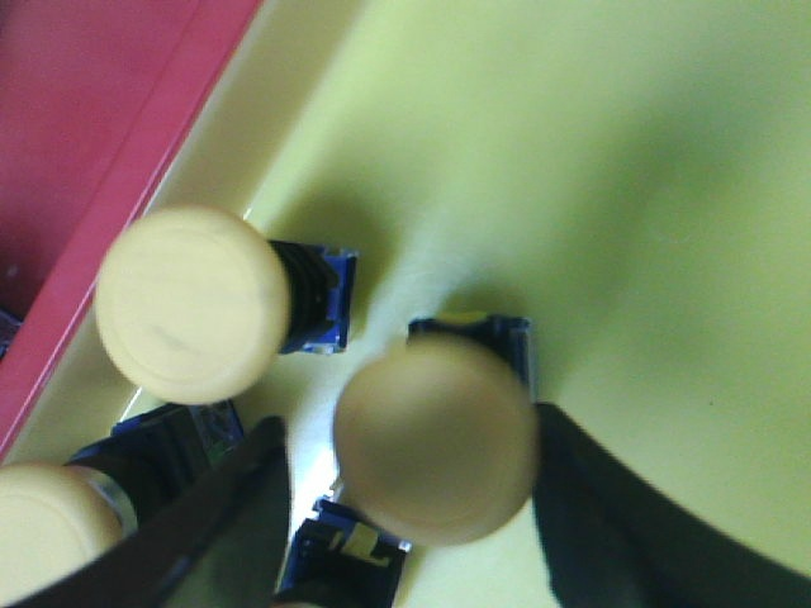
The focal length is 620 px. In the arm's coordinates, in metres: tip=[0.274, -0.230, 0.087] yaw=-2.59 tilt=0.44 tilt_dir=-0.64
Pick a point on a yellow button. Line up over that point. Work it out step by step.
Yellow button: at (434, 440)
Spot straight below the gripper: (417, 460)
Gap right in the image ≈ 0.004 m
Gap up in the image ≈ 0.006 m
Image right, in the arm's axes = (cos(yaw), sin(yaw)) = (cos(-2.59), sin(-2.59)) = (-0.852, -0.524)
Image up, in the arm's axes = (-sin(yaw), cos(yaw)) = (0.524, -0.852)
Move = gap right × image right + gap up × image up = 0.004 × (-0.852, -0.524) + 0.006 × (0.524, -0.852) = (0.000, -0.007) m
Target = tip + move = (0.274, -0.230) + (0.000, -0.007) = (0.274, -0.237) m
Length of the move = √(0.000² + (-0.007)²) = 0.007 m
Already lined up (within 0.02 m)? 0.007 < 0.02, so yes
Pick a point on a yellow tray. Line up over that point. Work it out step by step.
Yellow tray: at (635, 165)
Spot straight below the gripper: (417, 460)
Gap right in the image ≈ 0.053 m
Gap up in the image ≈ 0.069 m
Image right, in the arm's axes = (cos(yaw), sin(yaw)) = (cos(-2.59), sin(-2.59)) = (-0.852, -0.524)
Image up, in the arm's axes = (-sin(yaw), cos(yaw)) = (0.524, -0.852)
Move = gap right × image right + gap up × image up = 0.053 × (-0.852, -0.524) + 0.069 × (0.524, -0.852) = (-0.009, -0.087) m
Target = tip + move = (0.274, -0.230) + (-0.009, -0.087) = (0.265, -0.317) m
Length of the move = √((-0.009)² + (-0.087)²) = 0.087 m
Already lined up (within 0.02 m)? 0.087 ≥ 0.02, so no
